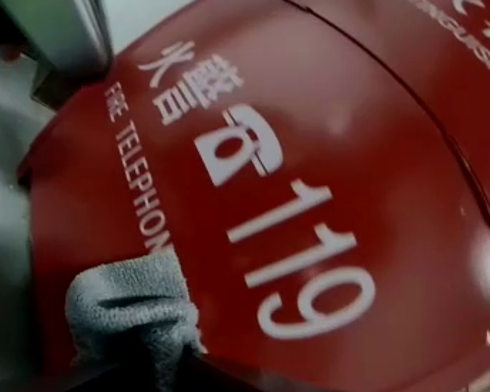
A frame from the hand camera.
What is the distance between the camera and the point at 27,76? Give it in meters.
0.293 m

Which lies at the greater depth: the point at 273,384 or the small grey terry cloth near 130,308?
the small grey terry cloth near 130,308

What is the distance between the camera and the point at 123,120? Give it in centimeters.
15.2 cm

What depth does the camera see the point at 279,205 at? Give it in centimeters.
10.5 cm

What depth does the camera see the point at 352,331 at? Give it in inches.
3.2 in

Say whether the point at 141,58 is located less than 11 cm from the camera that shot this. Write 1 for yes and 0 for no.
0

